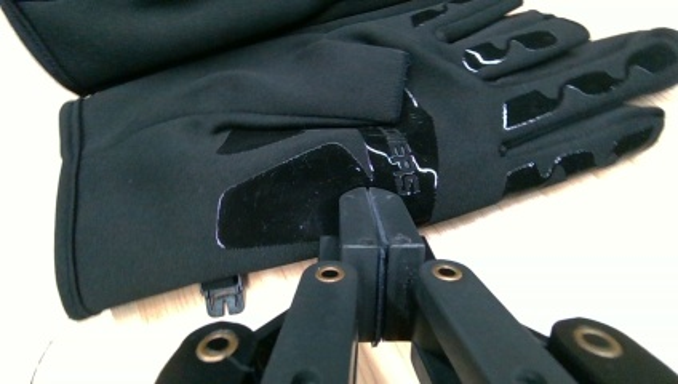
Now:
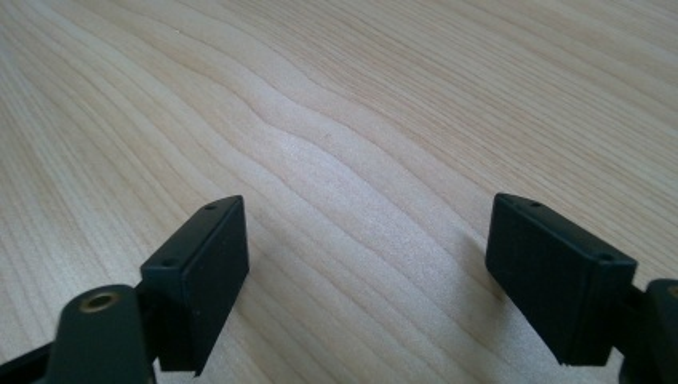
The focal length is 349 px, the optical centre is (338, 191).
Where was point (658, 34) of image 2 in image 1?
out of view
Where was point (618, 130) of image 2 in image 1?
out of view
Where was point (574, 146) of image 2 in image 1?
out of view
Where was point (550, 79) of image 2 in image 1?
out of view
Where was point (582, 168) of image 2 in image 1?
out of view
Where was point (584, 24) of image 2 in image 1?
out of view
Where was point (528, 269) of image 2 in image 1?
on the gripper
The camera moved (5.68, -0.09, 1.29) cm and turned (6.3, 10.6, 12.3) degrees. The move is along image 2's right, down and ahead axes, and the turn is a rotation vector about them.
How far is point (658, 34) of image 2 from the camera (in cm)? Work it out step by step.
In image 1: out of view, so can't triangulate
Estimated depth ~ 15.7 cm
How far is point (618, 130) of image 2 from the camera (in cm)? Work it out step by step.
In image 1: out of view, so can't triangulate
Estimated depth ~ 12.9 cm
